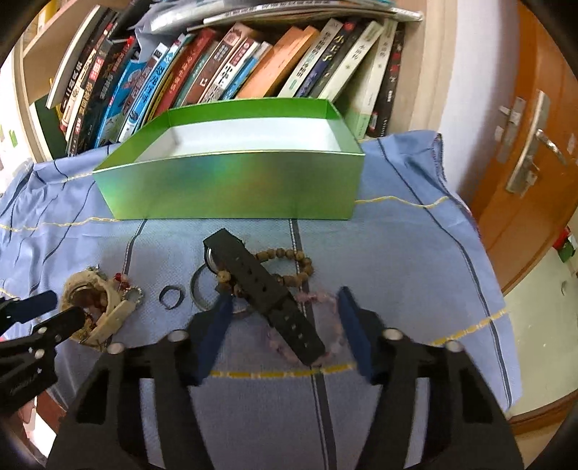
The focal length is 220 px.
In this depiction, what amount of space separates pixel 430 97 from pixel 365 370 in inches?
13.01

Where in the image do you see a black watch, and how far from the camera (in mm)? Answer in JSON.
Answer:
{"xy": [267, 293], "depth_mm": 125}

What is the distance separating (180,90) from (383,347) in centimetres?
41.2

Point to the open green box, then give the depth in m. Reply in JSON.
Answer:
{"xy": [231, 188], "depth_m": 0.186}

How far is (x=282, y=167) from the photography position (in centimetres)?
17.1

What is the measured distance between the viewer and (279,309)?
12.3 centimetres

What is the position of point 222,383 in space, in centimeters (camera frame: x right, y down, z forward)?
(-4.1, 9.5, 11.7)

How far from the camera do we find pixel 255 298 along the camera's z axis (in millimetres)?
124

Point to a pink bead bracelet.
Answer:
(325,325)

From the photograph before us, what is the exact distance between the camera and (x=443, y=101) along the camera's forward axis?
0.208 meters

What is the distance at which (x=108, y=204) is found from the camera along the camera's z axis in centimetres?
19.7

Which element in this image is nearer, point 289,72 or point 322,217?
point 322,217

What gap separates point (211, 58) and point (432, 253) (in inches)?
15.40

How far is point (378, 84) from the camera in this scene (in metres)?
0.274

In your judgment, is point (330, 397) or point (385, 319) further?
point (385, 319)

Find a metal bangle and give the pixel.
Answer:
[195,295]

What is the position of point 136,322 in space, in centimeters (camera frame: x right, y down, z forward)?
(-12.0, 7.0, 14.0)

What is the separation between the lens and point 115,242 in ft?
0.635

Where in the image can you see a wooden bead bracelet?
[289,268]

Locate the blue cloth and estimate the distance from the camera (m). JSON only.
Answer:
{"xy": [415, 253], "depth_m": 0.183}

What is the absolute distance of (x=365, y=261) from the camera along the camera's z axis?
18.1 cm

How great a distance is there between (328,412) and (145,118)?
18.15 inches

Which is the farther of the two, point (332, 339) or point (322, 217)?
point (322, 217)
